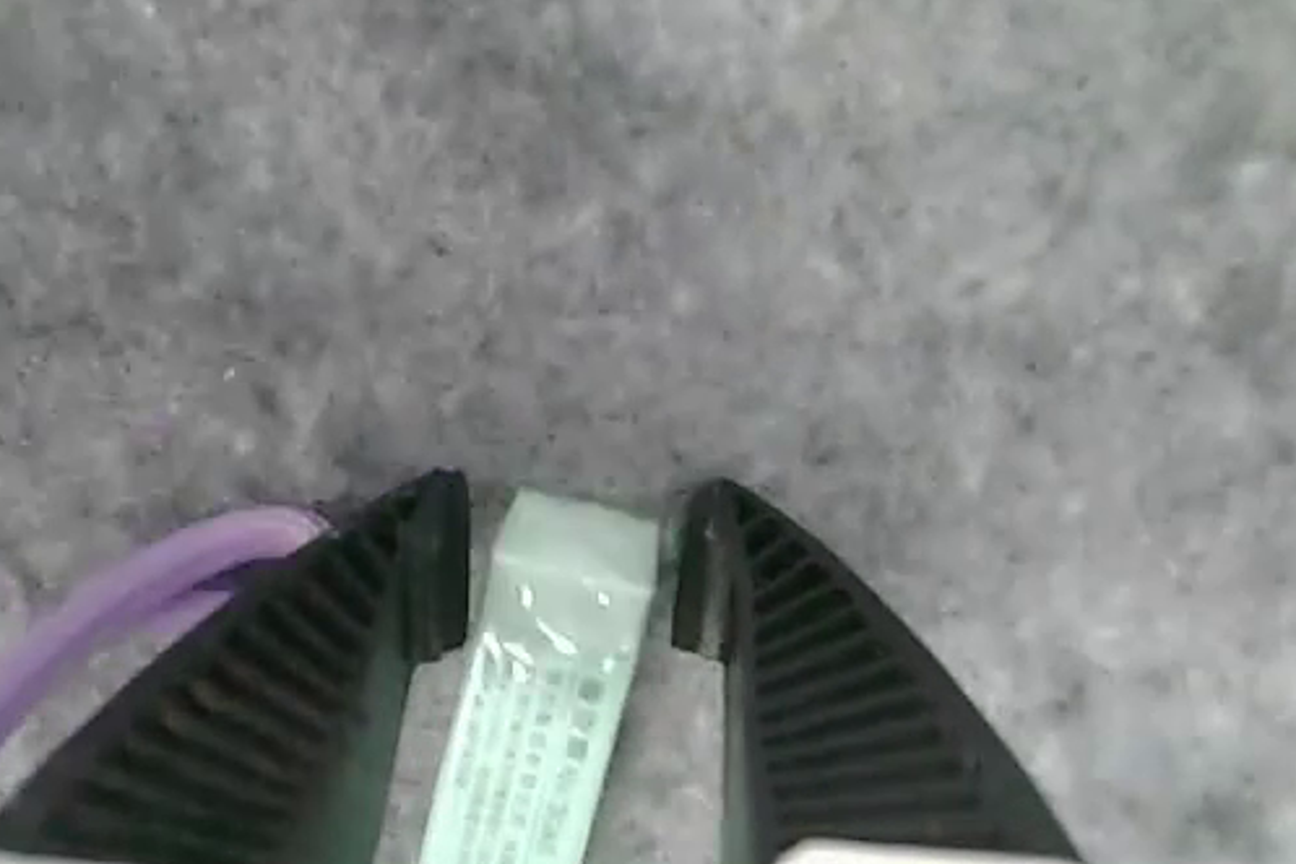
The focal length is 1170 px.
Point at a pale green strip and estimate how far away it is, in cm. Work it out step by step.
Location: (553, 675)
Opposite edges: (457, 712), (613, 751)
Apparent size = √((613 − 457)² + (751 − 712)²) = 161 px
Physical size ≈ 1.6 cm
Distance = focal length × physical size ÷ apparent size = 1170 × 1.6 ÷ 161 = 11.6 cm
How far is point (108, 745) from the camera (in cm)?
8.6
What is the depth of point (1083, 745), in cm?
12.3
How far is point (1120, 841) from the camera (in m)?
0.126
